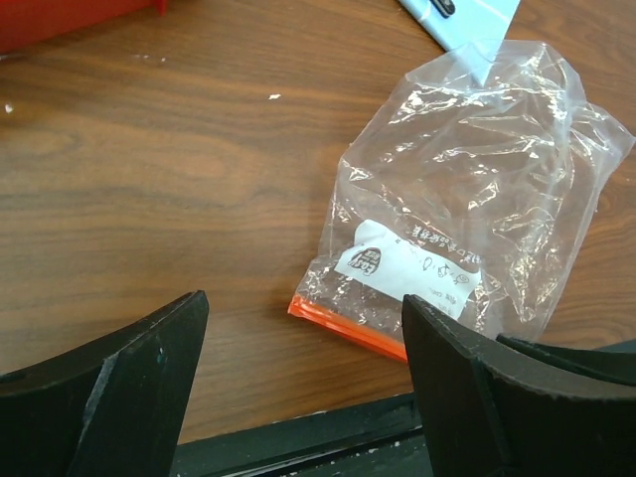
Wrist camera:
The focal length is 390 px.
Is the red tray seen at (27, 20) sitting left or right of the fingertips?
left
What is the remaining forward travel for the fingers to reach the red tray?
around 10.9 cm
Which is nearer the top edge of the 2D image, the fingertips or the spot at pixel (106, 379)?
the fingertips
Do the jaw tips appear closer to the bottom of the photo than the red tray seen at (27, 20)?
yes
